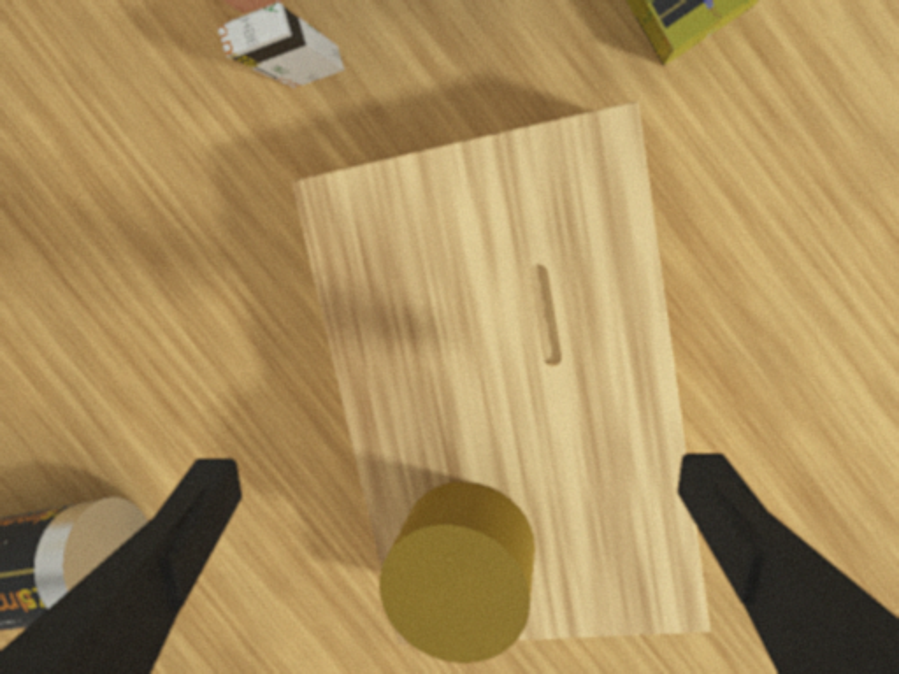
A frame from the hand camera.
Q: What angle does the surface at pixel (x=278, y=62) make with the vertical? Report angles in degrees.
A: 0°
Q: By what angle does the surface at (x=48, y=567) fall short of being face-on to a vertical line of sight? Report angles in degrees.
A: 22°
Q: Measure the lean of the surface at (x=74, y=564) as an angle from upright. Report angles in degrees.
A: 0°
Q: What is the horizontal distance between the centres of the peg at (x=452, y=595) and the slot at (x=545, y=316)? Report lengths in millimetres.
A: 91 mm
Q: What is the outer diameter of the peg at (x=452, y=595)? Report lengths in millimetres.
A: 50 mm
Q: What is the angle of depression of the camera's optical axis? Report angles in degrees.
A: 74°
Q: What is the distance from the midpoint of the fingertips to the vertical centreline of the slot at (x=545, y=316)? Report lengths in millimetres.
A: 32 mm
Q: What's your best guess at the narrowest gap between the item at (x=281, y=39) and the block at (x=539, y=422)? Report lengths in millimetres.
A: 42 mm
